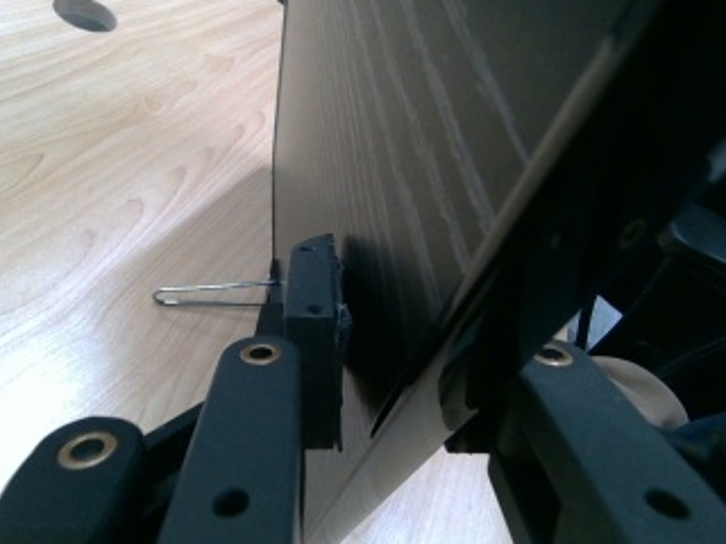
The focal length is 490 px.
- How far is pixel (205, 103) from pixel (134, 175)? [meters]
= 0.114
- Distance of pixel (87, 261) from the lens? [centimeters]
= 27.2
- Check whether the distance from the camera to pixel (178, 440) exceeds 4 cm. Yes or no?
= Yes.
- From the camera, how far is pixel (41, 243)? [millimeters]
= 263
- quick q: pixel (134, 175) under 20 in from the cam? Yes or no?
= Yes.
